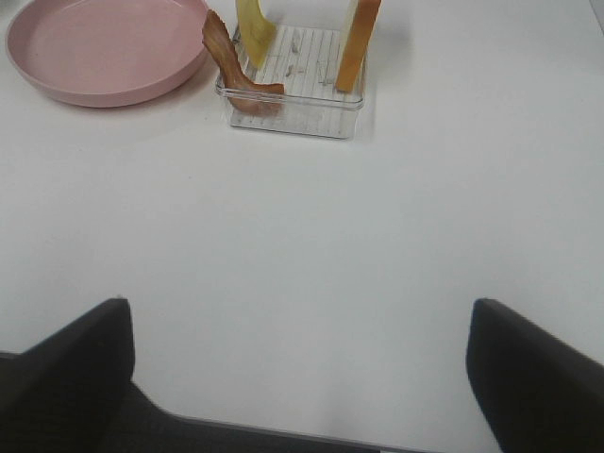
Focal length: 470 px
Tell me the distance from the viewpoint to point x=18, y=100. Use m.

Approximately 0.458 m

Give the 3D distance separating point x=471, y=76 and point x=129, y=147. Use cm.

Approximately 35.1 cm

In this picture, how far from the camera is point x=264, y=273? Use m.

Approximately 0.358 m

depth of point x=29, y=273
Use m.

Approximately 0.353 m

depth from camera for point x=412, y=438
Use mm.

Approximately 296 mm

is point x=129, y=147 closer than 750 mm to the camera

Yes

